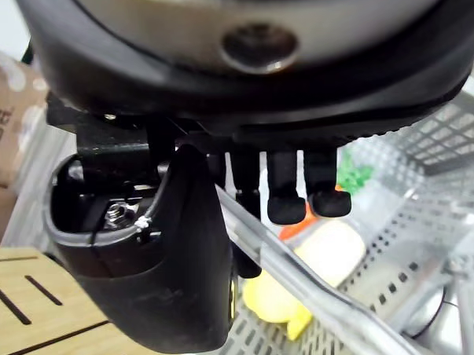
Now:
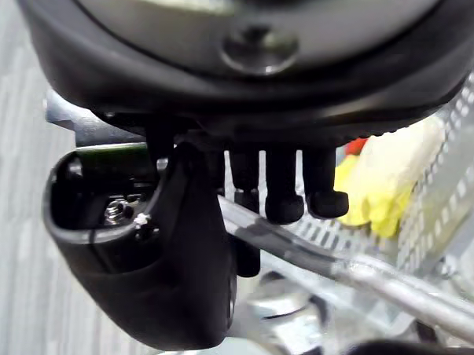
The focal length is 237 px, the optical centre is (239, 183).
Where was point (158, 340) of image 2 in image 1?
on the gripper
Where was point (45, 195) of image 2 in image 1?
on the gripper
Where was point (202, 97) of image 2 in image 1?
on the gripper
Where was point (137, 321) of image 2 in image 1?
on the gripper
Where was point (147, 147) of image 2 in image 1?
moved
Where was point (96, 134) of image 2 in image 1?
moved
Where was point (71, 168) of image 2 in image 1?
on the gripper
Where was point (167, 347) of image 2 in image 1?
on the gripper
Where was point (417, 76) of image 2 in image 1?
on the gripper
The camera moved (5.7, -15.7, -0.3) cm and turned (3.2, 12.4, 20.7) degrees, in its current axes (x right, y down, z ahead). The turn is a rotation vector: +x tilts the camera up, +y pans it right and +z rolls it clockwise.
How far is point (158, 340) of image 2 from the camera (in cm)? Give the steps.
In image 1: it moves with the camera, so can't triangulate
Depth by eye ~ 7.1 cm
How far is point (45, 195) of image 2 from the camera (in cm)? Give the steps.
In image 1: it moves with the camera, so can't triangulate
Depth by eye ~ 5.7 cm
